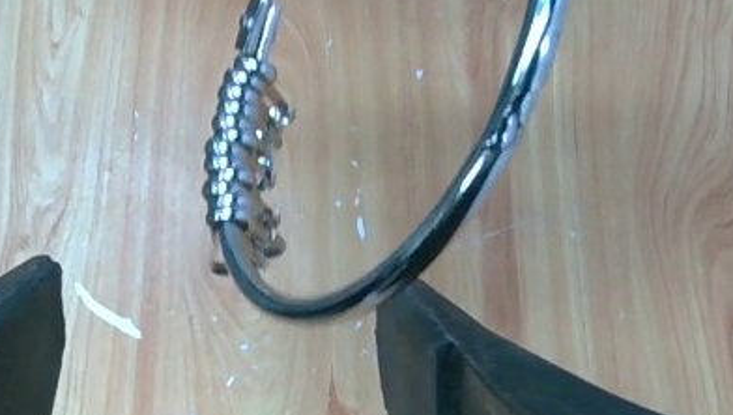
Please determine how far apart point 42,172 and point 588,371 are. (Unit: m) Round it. 0.23 m
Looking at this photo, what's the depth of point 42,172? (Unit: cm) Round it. 32 cm
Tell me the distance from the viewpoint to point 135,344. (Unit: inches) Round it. 12 in
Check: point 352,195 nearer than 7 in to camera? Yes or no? no
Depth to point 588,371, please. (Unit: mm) 322 mm
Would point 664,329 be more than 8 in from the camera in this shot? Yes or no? yes
